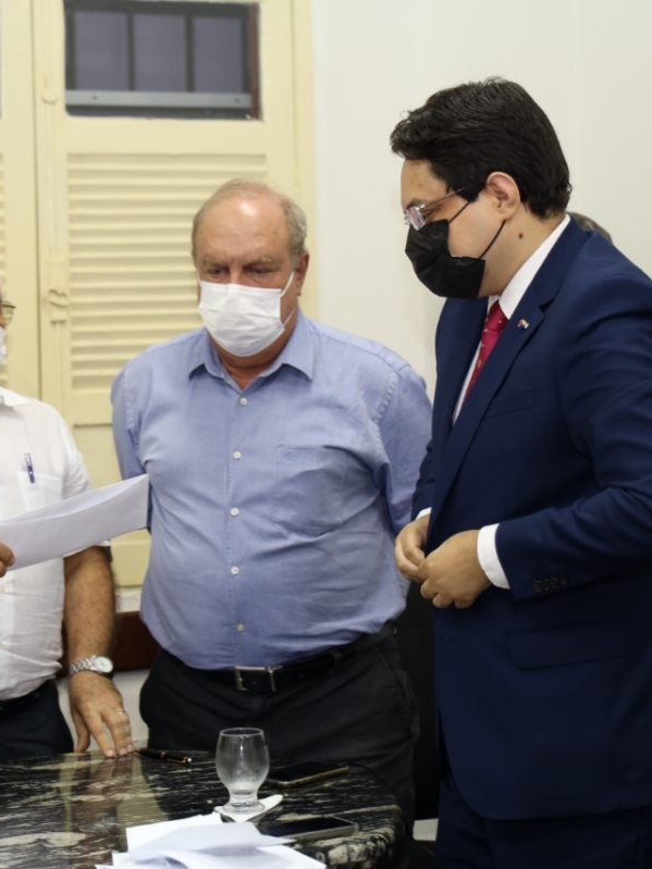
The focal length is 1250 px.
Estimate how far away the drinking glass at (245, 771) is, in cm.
179.1
